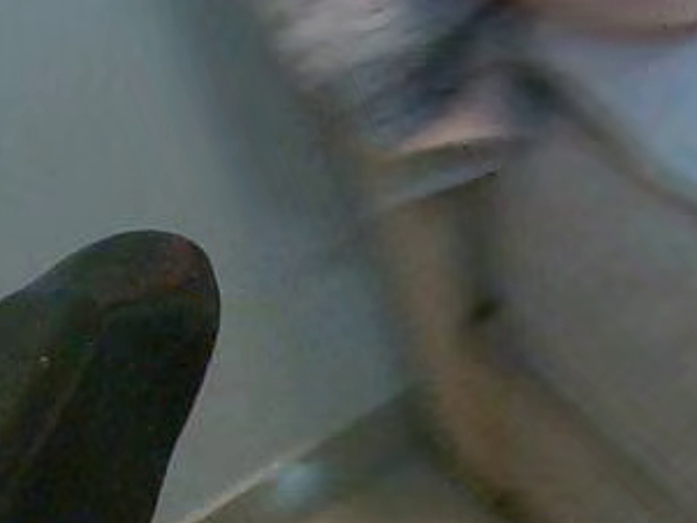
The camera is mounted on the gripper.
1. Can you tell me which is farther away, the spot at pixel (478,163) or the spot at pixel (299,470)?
Of the spot at pixel (478,163) and the spot at pixel (299,470), the more remote from the camera is the spot at pixel (299,470).
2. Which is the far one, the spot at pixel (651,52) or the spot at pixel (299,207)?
As for the spot at pixel (651,52) and the spot at pixel (299,207), the farther away is the spot at pixel (299,207).
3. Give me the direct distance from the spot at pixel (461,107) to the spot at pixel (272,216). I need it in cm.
As the crow flies, the spot at pixel (461,107) to the spot at pixel (272,216) is 28.9 centimeters.
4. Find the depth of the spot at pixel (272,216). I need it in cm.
The distance from the camera to the spot at pixel (272,216) is 85.1 centimeters.
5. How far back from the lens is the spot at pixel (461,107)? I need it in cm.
The z-distance from the camera to the spot at pixel (461,107) is 60.6 centimeters.
